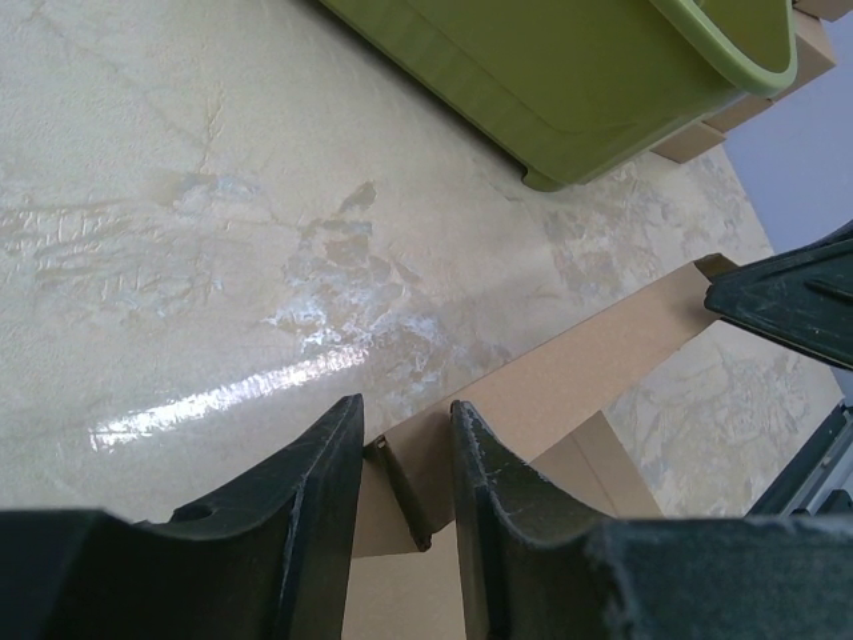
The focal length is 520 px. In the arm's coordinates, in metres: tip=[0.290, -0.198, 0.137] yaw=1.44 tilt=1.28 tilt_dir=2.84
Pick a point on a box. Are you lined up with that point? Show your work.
Box: pixel (543, 400)
Where the gripper would land, going straight down: (406, 410)
Error right in the image ≈ 0.047 m
Error up in the image ≈ 0.007 m
Image right, in the arm's axes = (cos(yaw), sin(yaw)) = (cos(1.44), sin(1.44)) = (0.130, 0.991)
Image up, in the arm's axes = (-sin(yaw), cos(yaw)) = (-0.991, 0.130)
Move = error right · image right + error up · image up = 0.047 · (0.130, 0.991) + 0.007 · (-0.991, 0.130) = (-0.001, 0.047) m
Goal = tip + move = (0.290, -0.198) + (-0.001, 0.047) = (0.289, -0.151) m
Distance to move = √((-0.001)² + 0.047²) = 0.047 m
Lined up (within 0.02 m)? 0.047 ≥ 0.02, so no
